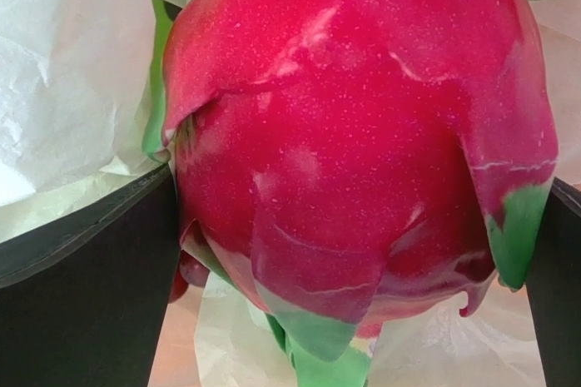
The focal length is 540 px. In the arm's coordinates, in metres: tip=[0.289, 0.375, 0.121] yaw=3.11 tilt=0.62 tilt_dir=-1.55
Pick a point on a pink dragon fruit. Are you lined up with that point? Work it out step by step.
Pink dragon fruit: at (359, 92)
Where the gripper would land if lowered straight down: (344, 177)
Error right in the image ~ 0.005 m
Error up in the image ~ 0.033 m
Image right, in the arm's axes = (cos(yaw), sin(yaw)) = (cos(3.11), sin(3.11)) = (-1.000, 0.032)
Image up, in the arm's axes = (-sin(yaw), cos(yaw)) = (-0.032, -1.000)
Move = error right * image right + error up * image up = 0.005 * (-1.000, 0.032) + 0.033 * (-0.032, -1.000) = (-0.006, -0.033) m
New position = tip + move = (0.289, 0.375) + (-0.006, -0.033) = (0.283, 0.342) m
Distance to move = sqrt((-0.006)**2 + (-0.033)**2) = 0.034 m
Lined up (within 0.02 m)? 0.034 >= 0.02, so no
